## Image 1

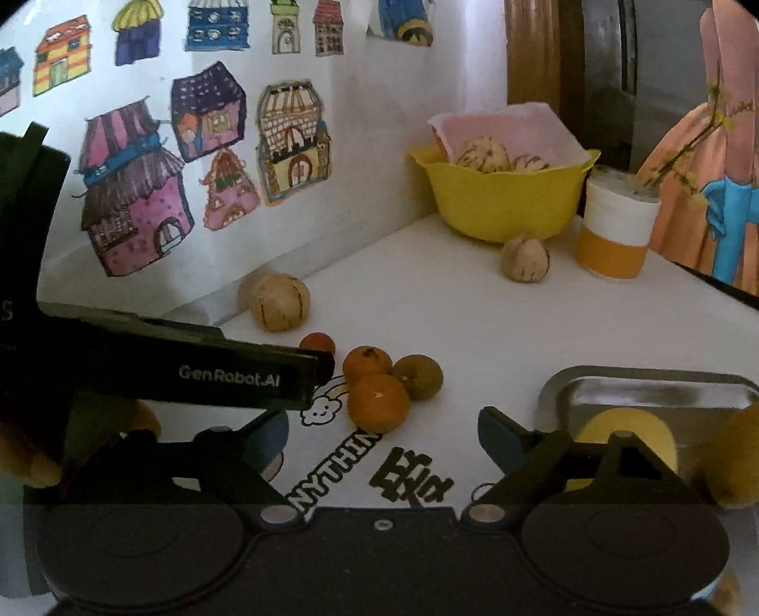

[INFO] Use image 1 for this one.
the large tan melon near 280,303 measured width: 47 millimeters
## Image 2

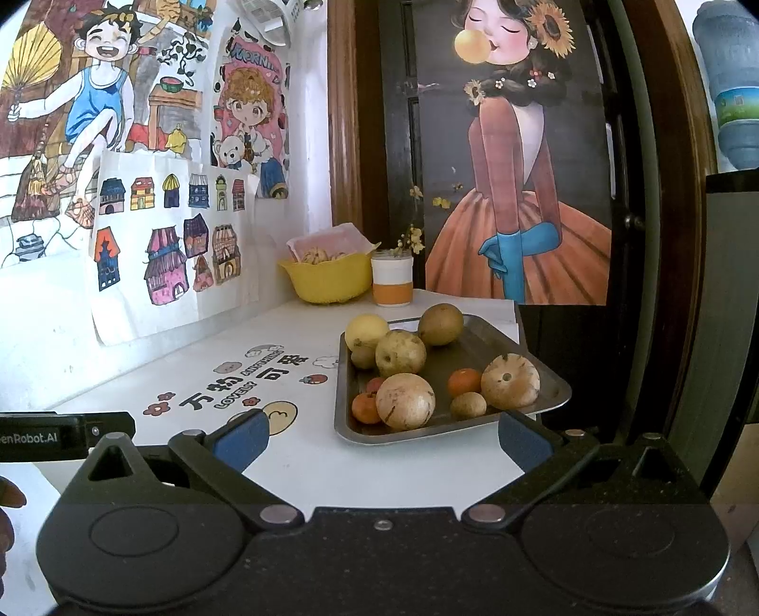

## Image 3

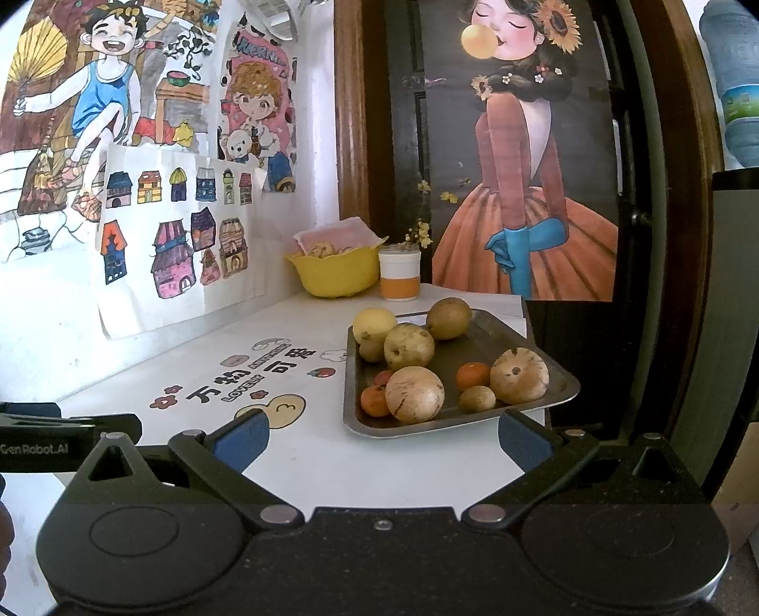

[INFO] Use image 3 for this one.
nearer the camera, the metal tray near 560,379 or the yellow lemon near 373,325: The metal tray
